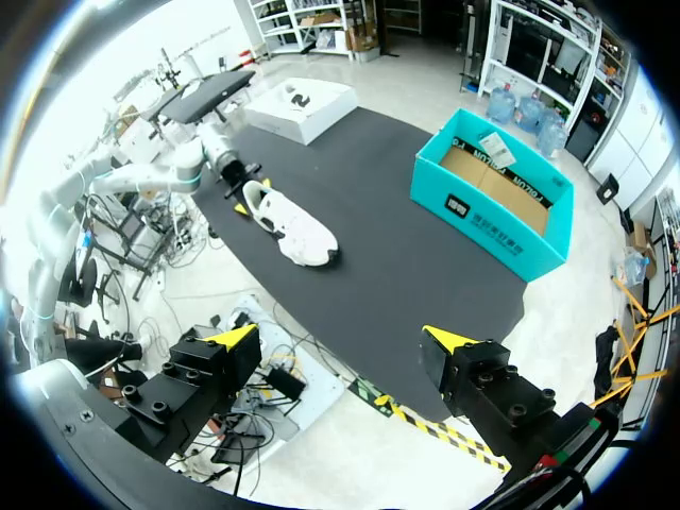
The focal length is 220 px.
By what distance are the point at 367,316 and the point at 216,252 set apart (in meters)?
1.472

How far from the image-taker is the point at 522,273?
16.46 inches

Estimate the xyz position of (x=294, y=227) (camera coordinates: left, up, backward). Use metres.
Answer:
(0.104, 0.050, -0.489)

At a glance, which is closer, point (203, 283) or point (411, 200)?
point (411, 200)

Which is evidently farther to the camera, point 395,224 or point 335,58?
point 335,58

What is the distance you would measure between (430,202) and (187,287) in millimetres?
1762

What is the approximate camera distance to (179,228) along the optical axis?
1673 millimetres

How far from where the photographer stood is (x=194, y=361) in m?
0.065

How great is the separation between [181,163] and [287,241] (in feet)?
1.479

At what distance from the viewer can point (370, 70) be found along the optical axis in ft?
7.880

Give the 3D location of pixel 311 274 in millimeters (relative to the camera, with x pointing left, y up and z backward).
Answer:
(71, -57, -526)

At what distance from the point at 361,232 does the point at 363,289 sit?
0.468 ft

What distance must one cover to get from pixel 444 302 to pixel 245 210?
56.3 centimetres

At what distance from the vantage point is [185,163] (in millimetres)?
534

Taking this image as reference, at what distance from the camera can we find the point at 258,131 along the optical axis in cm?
80.3

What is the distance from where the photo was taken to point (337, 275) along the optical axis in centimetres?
51.5

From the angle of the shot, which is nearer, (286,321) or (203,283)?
(286,321)

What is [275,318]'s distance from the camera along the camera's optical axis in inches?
48.58

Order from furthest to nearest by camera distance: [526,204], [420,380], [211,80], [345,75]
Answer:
[345,75] > [211,80] > [526,204] > [420,380]

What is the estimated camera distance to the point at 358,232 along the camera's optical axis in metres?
0.550

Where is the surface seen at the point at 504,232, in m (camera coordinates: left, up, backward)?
(-0.345, 0.039, -0.387)

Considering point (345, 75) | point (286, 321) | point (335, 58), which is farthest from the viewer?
point (335, 58)

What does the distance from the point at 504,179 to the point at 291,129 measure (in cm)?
71.3
